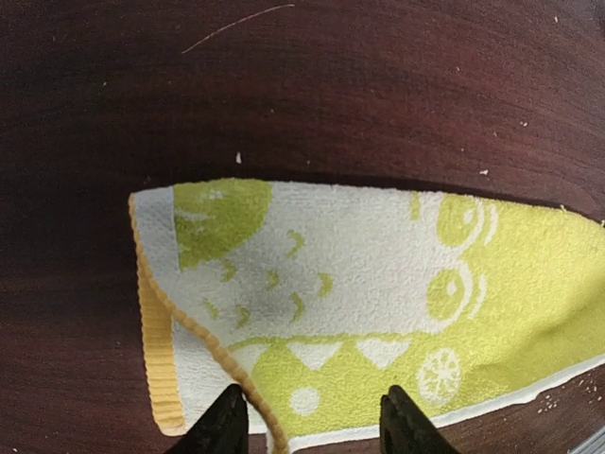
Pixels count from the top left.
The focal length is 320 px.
Out of the spot at (561,170) and the spot at (127,423), the one further from the camera is the spot at (561,170).
The distance from the spot at (60,84) to the spot at (353,75) is 13.6 centimetres.
The spot at (219,208) sits 10.9 centimetres from the camera.
In the real scene, the spot at (539,435) and the spot at (561,170) are separated by 22.4 centimetres, point to point.
Along the camera's viewing axis, the spot at (353,75) is 12.9 centimetres out.
A string stretched from the spot at (465,346) to the spot at (127,423) would measure 18.1 centimetres.
